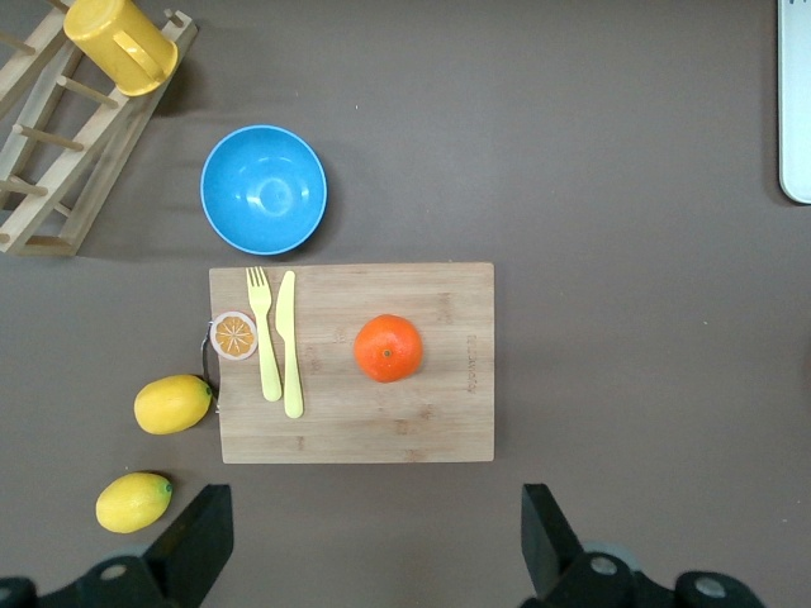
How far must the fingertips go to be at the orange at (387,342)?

35.1 centimeters from the fingertips.

